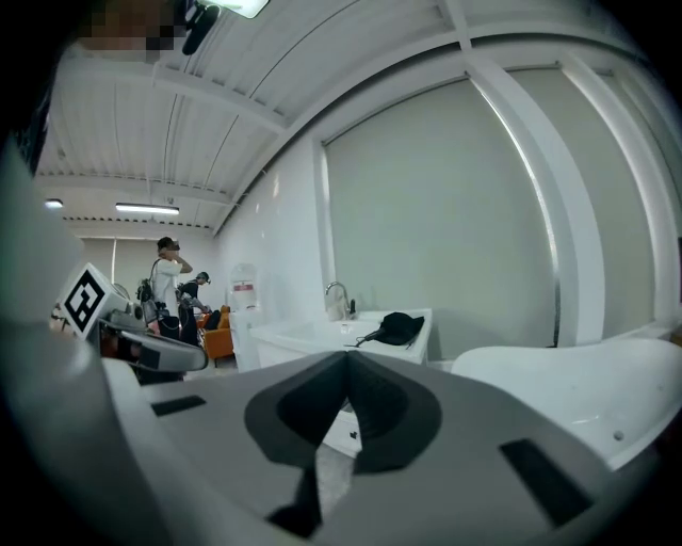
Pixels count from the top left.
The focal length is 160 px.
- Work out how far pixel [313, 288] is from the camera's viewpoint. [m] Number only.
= 1.31
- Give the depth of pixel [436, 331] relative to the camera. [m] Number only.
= 0.91
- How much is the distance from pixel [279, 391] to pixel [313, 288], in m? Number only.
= 1.28
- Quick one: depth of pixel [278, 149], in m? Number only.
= 1.65
